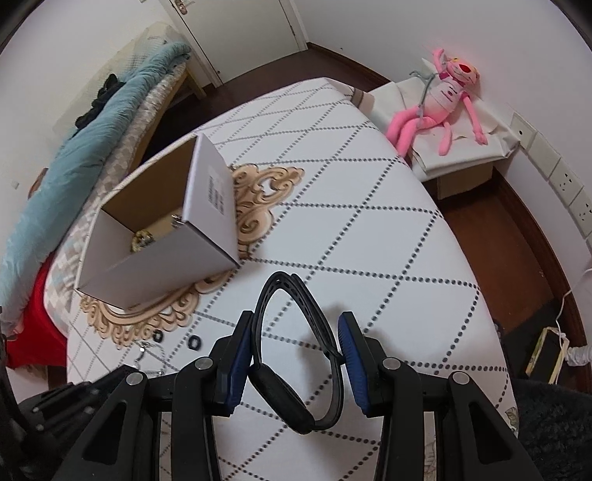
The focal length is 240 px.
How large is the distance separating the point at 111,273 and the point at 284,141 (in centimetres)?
23.2

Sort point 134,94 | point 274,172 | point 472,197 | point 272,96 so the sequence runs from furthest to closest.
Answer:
point 134,94, point 472,197, point 272,96, point 274,172

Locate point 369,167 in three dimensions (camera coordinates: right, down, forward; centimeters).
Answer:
(6.8, -6.8, 20.8)

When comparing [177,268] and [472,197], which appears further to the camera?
[472,197]

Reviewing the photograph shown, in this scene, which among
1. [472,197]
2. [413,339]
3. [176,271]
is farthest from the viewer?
[472,197]

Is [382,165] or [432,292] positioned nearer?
[432,292]

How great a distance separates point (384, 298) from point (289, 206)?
4.54 inches

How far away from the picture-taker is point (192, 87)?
1.660 meters

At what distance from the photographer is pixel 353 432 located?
0.367 ft

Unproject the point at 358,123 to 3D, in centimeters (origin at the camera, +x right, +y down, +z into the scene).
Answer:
(7.1, -13.5, 24.5)

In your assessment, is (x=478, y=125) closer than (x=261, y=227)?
No

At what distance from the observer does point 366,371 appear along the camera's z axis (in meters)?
0.065

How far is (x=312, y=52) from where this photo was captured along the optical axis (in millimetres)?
1624

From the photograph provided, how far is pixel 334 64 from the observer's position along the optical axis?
134.7cm

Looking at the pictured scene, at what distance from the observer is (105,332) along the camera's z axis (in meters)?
0.221

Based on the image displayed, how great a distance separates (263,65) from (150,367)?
234.5 cm

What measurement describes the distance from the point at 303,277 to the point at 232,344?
0.104m

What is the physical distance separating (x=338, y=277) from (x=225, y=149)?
0.791ft

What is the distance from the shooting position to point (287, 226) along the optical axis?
0.204 m

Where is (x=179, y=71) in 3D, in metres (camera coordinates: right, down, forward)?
(-0.792, -1.172, 1.194)

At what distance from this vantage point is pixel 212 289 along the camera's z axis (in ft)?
0.649

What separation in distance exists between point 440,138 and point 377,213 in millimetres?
540

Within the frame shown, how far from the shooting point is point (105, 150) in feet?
1.662
